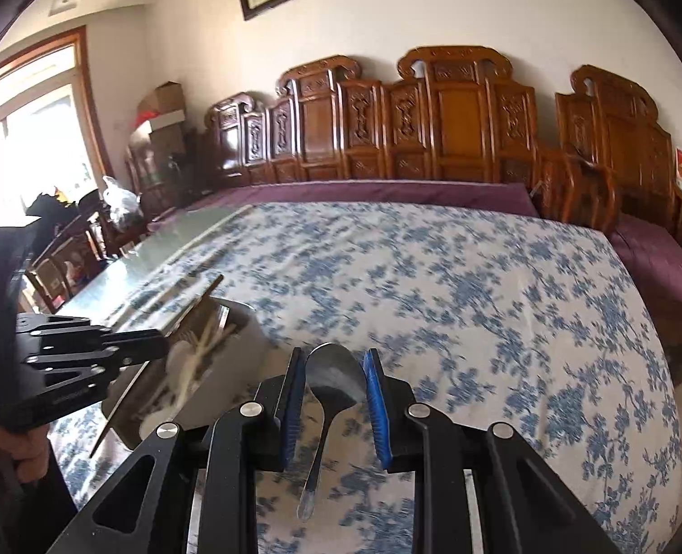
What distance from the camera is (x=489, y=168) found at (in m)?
0.991

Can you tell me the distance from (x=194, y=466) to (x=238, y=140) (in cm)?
189.5

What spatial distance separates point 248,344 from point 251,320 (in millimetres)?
26

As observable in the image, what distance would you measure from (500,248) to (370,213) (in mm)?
292

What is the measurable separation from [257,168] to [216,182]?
0.437 m

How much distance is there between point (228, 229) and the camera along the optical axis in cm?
67.5

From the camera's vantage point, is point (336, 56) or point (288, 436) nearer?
point (288, 436)

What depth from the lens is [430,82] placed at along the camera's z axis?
3.144 ft

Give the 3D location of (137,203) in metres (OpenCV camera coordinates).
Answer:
(-1.334, -0.507, 1.431)

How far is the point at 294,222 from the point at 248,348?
0.412 meters

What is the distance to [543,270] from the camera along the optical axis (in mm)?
348

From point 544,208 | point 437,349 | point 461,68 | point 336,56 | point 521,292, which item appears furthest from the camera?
point 336,56

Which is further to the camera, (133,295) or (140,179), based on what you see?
(140,179)

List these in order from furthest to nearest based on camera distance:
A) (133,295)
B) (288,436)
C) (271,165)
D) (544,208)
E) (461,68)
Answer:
(271,165) → (461,68) → (544,208) → (133,295) → (288,436)

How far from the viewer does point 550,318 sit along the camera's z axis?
272 millimetres

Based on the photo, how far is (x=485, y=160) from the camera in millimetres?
987

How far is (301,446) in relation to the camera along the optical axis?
0.689ft

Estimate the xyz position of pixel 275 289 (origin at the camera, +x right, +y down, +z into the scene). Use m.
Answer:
(-0.099, 0.018, 0.416)

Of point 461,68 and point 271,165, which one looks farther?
point 271,165

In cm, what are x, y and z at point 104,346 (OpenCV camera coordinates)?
(-16.0, 4.5, 13.3)

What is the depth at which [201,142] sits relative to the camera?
172.5 centimetres

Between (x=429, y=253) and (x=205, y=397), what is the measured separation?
374 millimetres

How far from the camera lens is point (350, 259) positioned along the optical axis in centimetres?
45.5
